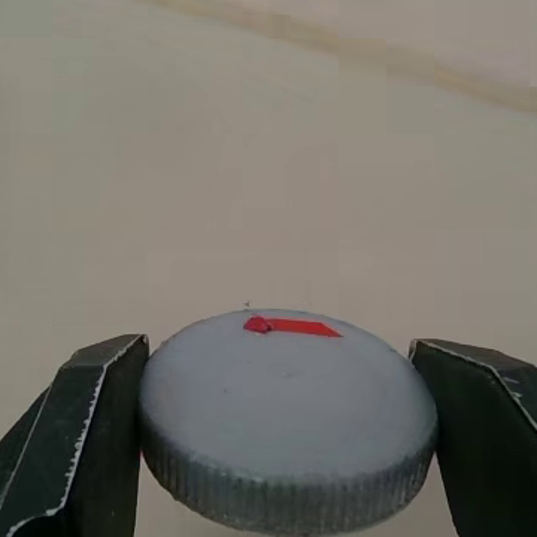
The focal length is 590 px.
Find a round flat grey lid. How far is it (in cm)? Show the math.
Location: (285, 418)
Edge pixels: (140, 399), (434, 448)
Apparent size = √((434 - 140)² + (448 - 399)²) = 298 px
Real size ≈ 4.2 cm
Depth = focal length × real size / apparent size = 590 × 4.2 / 298 = 8.3 cm
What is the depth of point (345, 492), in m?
0.07
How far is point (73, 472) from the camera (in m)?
0.06
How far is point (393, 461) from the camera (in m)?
0.07
